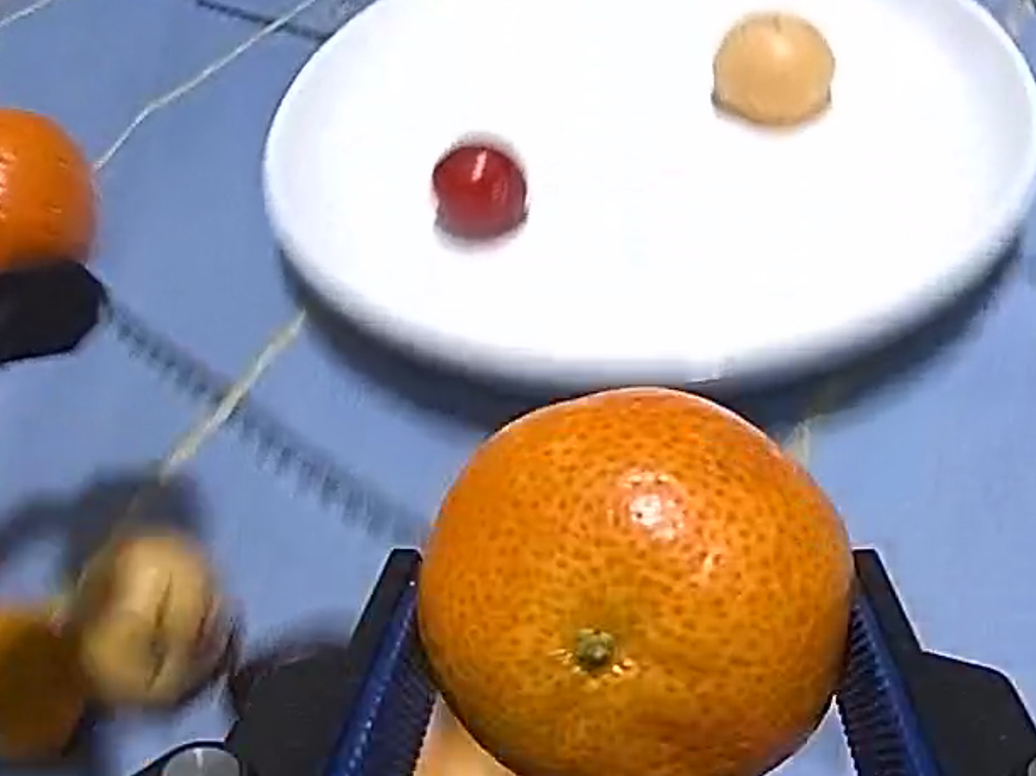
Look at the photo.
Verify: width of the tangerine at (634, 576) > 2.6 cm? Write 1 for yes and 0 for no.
1

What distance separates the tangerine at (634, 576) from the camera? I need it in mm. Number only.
98

